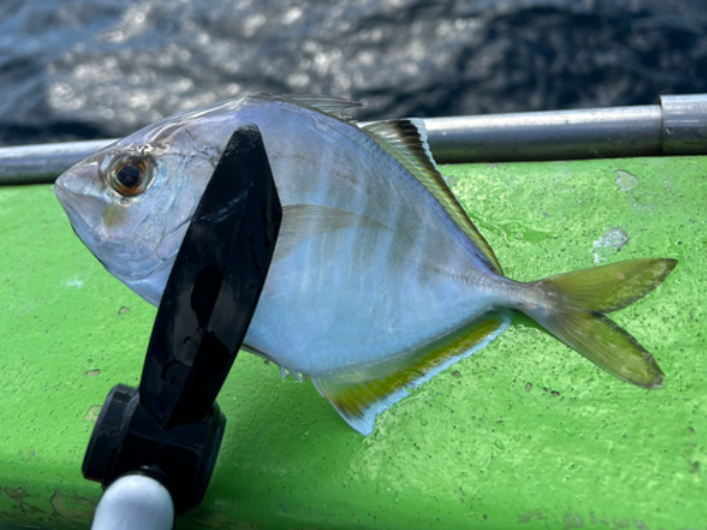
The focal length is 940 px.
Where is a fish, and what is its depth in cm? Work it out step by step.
Position in the image: (348, 250)
Edges: (68, 170), (662, 373)
Apparent span = √((662 − 68)² + (373 − 170)²) = 628 px
Actual span ≈ 23.0 cm
Depth = focal length × actual span / apparent span = 940 × 23.0 / 628 = 34.4 cm
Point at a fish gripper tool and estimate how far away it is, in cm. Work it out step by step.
Position in the image: (195, 334)
Edges: (144, 475), (260, 136)
Apparent span = √((260 − 144)² + (475 − 136)²) = 358 px
Actual span ≈ 12.0 cm
Depth = focal length × actual span / apparent span = 940 × 12.0 / 358 = 31.5 cm
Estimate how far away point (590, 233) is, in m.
0.420
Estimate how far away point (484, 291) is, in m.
0.358
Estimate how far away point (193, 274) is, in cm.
30.9
